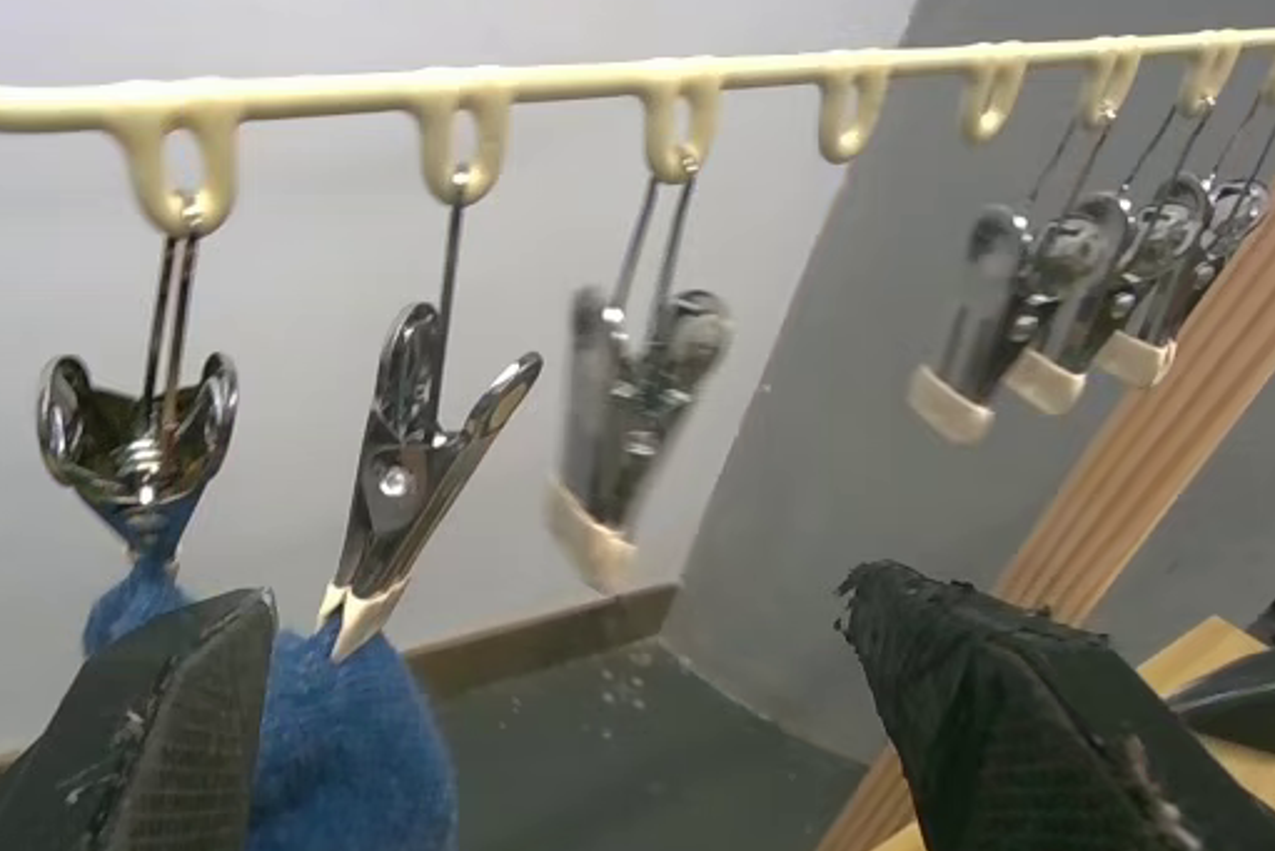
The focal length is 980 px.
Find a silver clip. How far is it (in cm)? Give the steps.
Pixel: (412, 470)
Endpoints: (372, 403), (485, 451)
Apparent span = √((485 - 372)² + (451 - 403)²) = 123 px
Physical span ≈ 2.0 cm
Distance = focal length · physical span / apparent span = 980 · 2.0 / 123 = 15.9 cm
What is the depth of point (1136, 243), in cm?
19.7
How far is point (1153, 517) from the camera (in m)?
0.481
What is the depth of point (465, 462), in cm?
15.2
